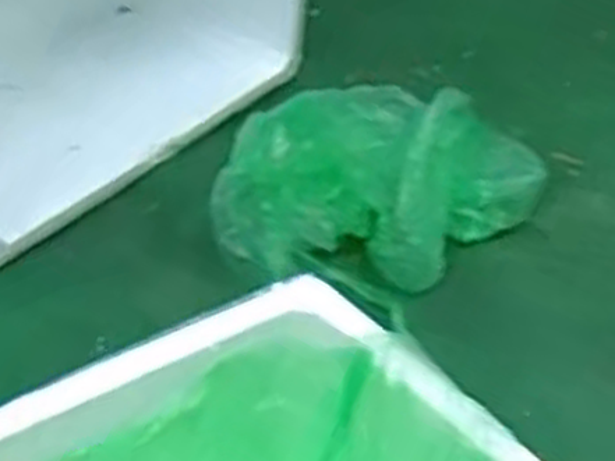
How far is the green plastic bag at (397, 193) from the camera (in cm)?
121.1
